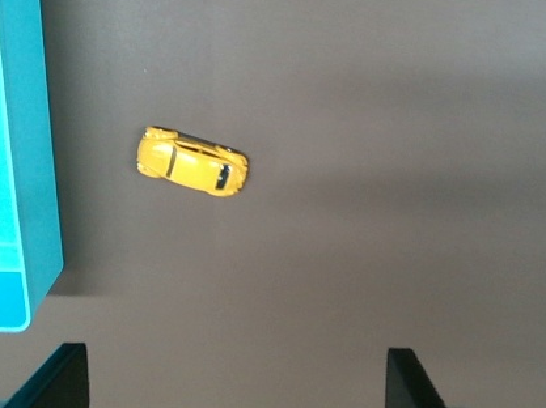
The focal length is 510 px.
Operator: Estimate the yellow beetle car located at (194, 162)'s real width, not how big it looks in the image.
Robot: About 5cm
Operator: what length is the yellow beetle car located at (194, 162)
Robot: About 10cm
